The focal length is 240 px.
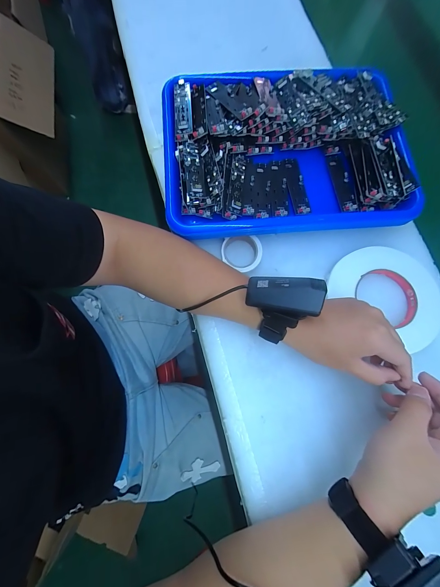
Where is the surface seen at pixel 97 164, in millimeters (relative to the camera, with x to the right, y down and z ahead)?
(-735, -773, 1417)

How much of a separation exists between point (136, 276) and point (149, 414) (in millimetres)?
296

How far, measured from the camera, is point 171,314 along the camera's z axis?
1.624ft

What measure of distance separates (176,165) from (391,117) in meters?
0.31

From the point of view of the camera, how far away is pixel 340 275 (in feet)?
1.04

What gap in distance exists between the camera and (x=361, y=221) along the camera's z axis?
0.31m

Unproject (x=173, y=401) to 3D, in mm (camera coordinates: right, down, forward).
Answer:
(-98, 225, 495)

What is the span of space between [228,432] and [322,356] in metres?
0.14

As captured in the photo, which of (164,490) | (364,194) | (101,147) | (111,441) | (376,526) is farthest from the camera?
(101,147)

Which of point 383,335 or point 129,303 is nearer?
point 383,335

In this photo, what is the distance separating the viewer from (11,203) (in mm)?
195

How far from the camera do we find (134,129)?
4.380 ft

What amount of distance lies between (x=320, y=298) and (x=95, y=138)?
1.70m

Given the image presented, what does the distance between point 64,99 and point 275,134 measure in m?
1.47

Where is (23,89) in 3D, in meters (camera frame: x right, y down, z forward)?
(-0.707, -0.733, 0.849)

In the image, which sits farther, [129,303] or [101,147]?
[101,147]

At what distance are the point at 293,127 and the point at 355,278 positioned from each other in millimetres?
222

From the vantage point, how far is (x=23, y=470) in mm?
195

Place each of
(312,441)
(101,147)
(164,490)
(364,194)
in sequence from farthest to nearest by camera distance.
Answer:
(101,147) → (164,490) → (364,194) → (312,441)

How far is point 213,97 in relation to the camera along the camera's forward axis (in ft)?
1.11

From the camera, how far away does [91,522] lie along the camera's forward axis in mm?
872

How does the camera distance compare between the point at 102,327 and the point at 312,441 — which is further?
the point at 102,327

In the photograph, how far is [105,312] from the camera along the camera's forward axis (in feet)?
1.53
